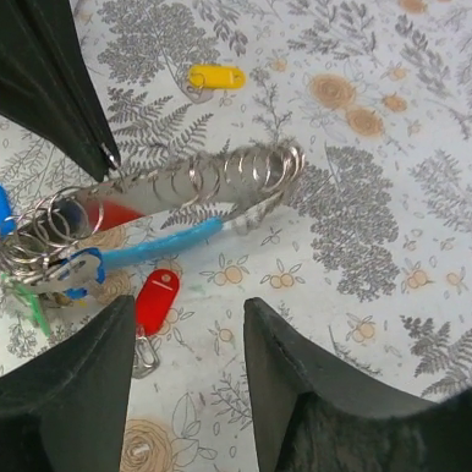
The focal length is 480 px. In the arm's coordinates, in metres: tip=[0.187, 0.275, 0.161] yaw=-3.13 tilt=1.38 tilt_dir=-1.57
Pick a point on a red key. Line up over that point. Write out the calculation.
Red key: at (155, 298)
Spot straight below the gripper: (175, 406)
Offset right in the picture ≈ -0.014 m
Offset up in the picture ≈ 0.065 m
Picture right, in the arm's axes = (cos(yaw), sin(yaw)) = (cos(-3.13), sin(-3.13)) = (-1.000, -0.012)
Picture up, in the arm's axes = (-sin(yaw), cos(yaw)) = (0.012, -1.000)
Move = offset right × picture right + offset up × picture up = -0.014 × (-1.000, -0.012) + 0.065 × (0.012, -1.000) = (0.015, -0.065) m
New position = tip + move = (0.187, 0.275) + (0.015, -0.065) = (0.202, 0.210) m
Length of the move = √(0.015² + (-0.065)²) = 0.067 m
Already lined up (within 0.02 m)? 0.067 ≥ 0.02, so no
